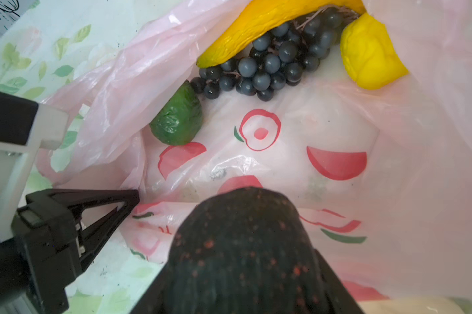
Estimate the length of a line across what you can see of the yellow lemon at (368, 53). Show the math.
Physical span ≈ 6.2 cm
Opposite edges: (352, 22), (384, 85)
Apparent span = sqrt((384 - 352)^2 + (85 - 22)^2) = 71 px
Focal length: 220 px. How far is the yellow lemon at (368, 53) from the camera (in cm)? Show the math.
Depth = focal length * physical span / apparent span = 220 * 6.2 / 71 = 19.2 cm
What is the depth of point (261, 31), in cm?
19.9
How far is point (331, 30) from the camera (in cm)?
20.7
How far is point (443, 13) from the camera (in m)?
0.109
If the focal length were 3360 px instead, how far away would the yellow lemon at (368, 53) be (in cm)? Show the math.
Depth = focal length * physical span / apparent span = 3360 * 6.2 / 71 = 293.4 cm
